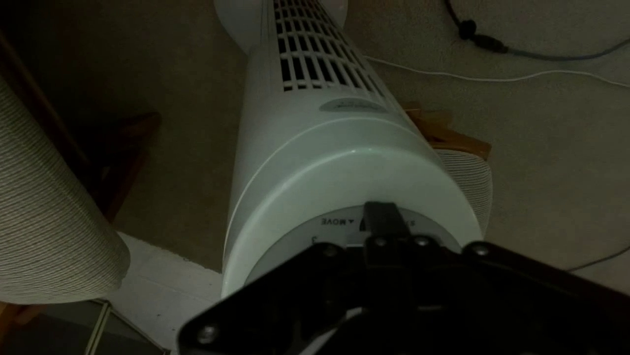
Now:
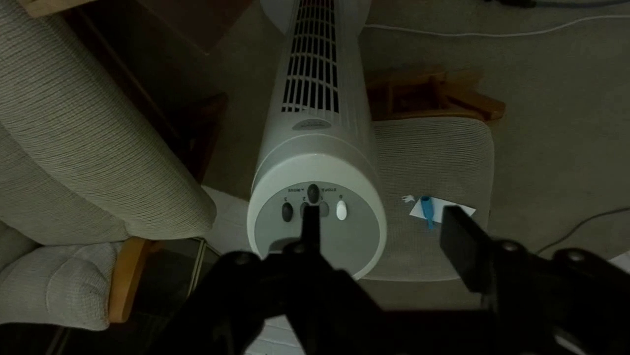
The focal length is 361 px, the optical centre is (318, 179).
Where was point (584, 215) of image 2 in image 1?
hidden
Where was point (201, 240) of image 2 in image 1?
[103, 304]
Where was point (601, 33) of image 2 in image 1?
[561, 88]
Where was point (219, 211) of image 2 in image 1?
[133, 264]
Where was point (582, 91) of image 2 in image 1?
[540, 145]
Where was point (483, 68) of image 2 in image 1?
[452, 112]
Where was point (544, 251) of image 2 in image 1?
hidden
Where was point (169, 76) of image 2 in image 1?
[83, 84]
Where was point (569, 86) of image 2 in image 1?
[530, 138]
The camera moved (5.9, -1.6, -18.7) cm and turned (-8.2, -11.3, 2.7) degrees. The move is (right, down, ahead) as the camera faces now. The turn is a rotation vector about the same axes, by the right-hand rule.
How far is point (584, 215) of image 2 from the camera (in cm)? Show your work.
Same point in image 1: hidden, so can't triangulate
Estimated depth ≈ 149.9 cm
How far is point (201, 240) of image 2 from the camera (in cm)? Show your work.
Same point in image 1: (103, 304)
Lens distortion: small
Without the rotation = (103, 304) rotated by (8.2, 11.3, -2.7) degrees = (200, 247)
Parallax in y = 247 − 240 = 7 px, too small to triangulate
Estimated depth ≈ 156.0 cm
